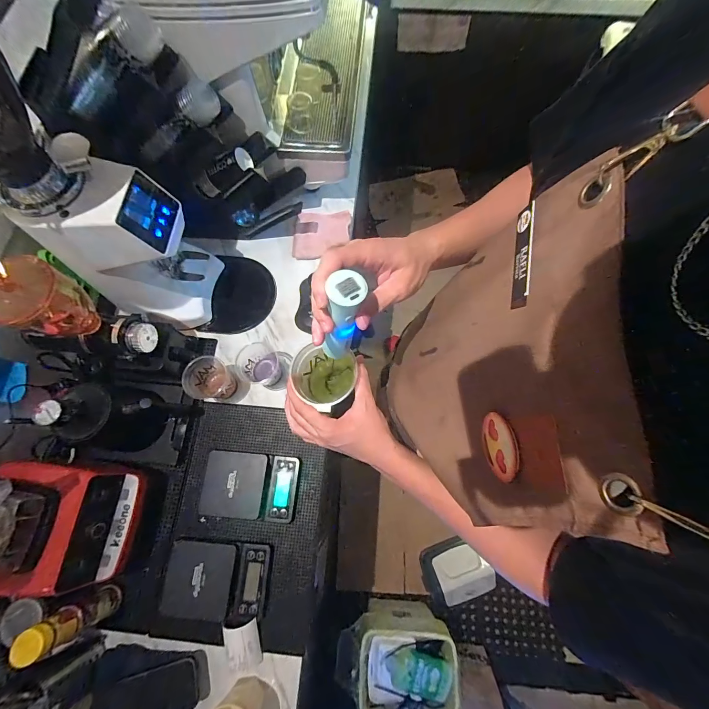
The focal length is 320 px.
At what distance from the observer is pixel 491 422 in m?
0.279

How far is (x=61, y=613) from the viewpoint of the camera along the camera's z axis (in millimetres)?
509

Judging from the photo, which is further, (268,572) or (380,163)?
(380,163)

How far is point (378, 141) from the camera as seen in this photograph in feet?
5.314

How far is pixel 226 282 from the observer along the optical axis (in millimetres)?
814

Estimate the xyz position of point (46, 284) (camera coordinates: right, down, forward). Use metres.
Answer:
(-0.445, -0.101, 0.464)

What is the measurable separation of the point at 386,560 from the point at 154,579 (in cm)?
88.1

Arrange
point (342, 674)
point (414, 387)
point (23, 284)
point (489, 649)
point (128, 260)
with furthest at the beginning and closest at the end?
point (489, 649) → point (342, 674) → point (128, 260) → point (23, 284) → point (414, 387)

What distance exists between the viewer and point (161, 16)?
50.7cm

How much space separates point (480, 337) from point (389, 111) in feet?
5.297

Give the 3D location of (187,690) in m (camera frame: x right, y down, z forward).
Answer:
(-0.292, 0.588, 0.562)

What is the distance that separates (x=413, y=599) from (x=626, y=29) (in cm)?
213.7

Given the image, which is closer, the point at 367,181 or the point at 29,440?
the point at 29,440

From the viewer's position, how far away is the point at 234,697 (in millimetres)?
540

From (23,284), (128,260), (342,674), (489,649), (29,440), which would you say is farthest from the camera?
(489,649)

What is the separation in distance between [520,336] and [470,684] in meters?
1.316

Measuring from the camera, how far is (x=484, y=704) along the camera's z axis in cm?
95.6

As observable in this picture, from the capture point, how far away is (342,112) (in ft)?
2.568

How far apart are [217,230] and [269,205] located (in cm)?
15.1

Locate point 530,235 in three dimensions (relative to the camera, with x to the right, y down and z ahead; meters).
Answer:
(0.140, -0.095, 0.256)

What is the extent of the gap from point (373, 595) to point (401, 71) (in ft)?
6.876

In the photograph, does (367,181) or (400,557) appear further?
(367,181)

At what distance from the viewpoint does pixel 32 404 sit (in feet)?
1.982
